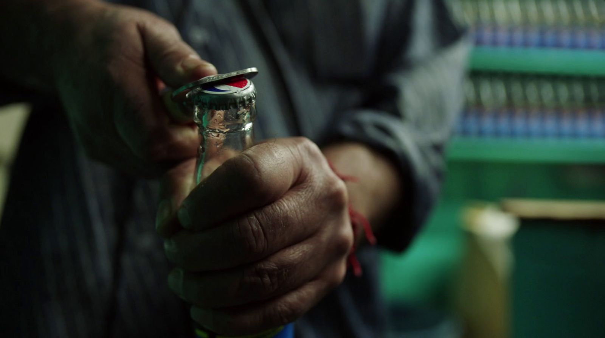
Prompt: How far is the red string bracelet from me, looking through this camera?
[A] 47.1 centimetres
[B] 33.3 centimetres
[C] 66.5 centimetres
[D] 23.6 centimetres
Response: A

Prompt: The red string bracelet length?
[A] 3.6 centimetres
[B] 7.0 centimetres
Response: B

